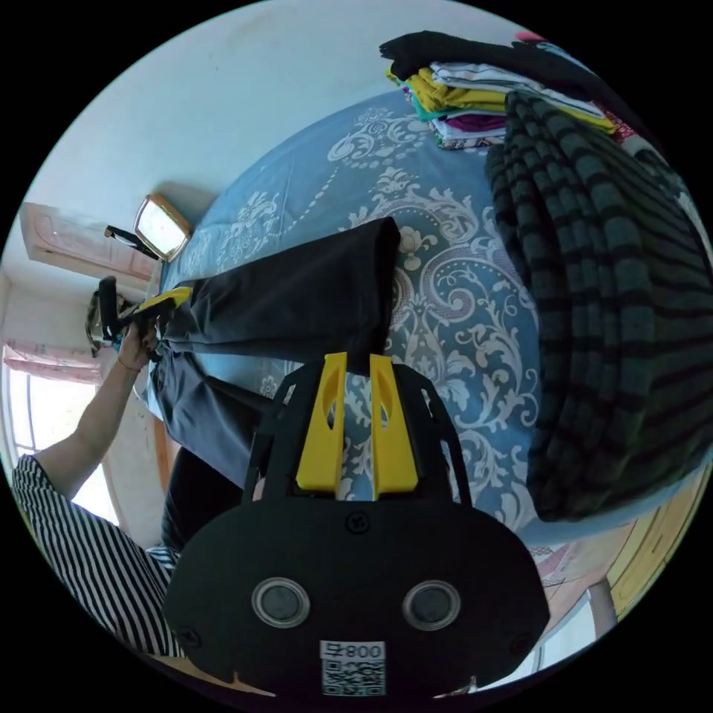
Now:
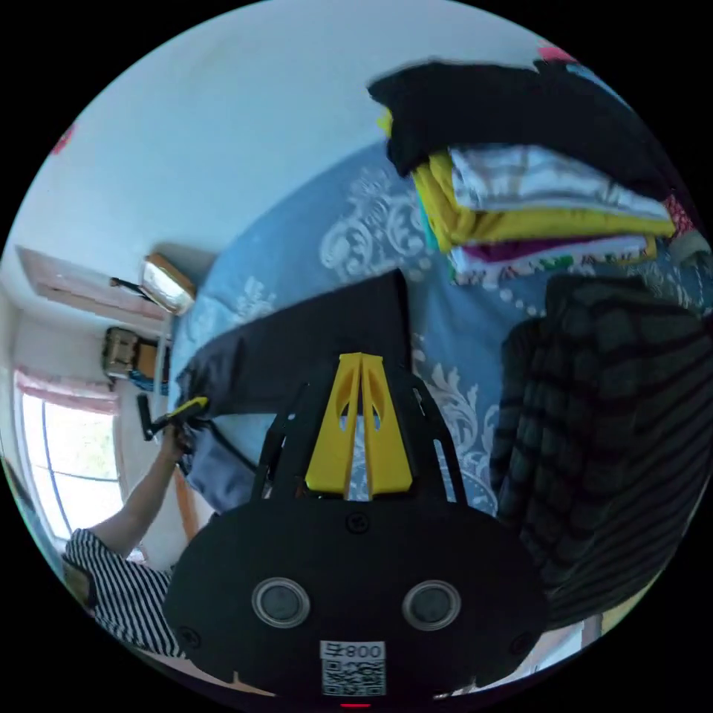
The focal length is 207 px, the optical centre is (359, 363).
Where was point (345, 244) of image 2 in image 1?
[351, 146]
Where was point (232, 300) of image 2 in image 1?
[232, 216]
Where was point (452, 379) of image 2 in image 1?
[447, 195]
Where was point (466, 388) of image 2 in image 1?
[460, 199]
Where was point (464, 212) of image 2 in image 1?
[439, 85]
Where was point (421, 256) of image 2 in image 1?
[415, 141]
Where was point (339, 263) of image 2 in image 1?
[344, 156]
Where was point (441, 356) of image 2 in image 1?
[435, 184]
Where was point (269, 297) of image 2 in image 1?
[273, 196]
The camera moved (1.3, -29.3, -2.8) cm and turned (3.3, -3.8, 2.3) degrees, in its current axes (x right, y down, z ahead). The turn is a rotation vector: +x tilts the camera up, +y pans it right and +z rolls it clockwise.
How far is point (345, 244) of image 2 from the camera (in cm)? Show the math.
Match in image 1: (351, 146)
Lens distortion: too large to triangulate
Estimated depth: about 44.3 cm
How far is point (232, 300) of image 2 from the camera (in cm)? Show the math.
Match in image 1: (232, 216)
Lens distortion: too large to triangulate
Estimated depth: about 73.4 cm
